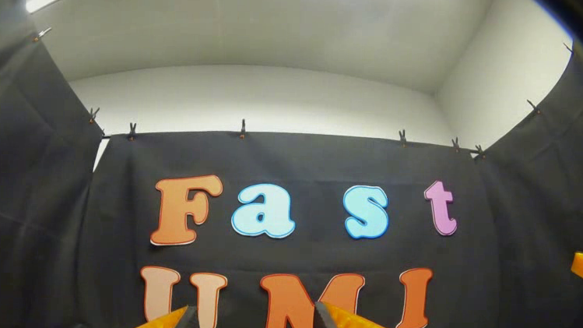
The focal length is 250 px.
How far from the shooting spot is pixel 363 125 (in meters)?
1.758

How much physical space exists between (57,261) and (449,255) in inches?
53.34

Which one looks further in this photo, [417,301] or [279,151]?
[279,151]

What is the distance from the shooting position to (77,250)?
1.905ft

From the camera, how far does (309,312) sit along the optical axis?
0.599m

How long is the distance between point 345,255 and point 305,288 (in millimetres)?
166

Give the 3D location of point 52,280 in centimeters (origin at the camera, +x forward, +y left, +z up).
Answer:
(41.3, 72.8, -38.9)

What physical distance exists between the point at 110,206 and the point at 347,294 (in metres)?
0.883

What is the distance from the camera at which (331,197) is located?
81.3cm

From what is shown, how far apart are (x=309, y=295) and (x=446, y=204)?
2.093 ft

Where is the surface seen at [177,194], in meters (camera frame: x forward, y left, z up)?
(0.787, 0.390, -0.114)

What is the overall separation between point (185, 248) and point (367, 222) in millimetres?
591

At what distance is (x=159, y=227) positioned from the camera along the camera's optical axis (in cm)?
71.3

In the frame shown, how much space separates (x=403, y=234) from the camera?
0.748m

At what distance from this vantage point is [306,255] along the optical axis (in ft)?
2.275

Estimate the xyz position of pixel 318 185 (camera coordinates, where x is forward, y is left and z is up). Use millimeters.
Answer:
(840, -94, -79)

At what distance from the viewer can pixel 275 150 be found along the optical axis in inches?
36.41

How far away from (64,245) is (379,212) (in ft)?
3.599

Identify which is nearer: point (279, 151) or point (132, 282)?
point (132, 282)

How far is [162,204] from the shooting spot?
75.9 centimetres
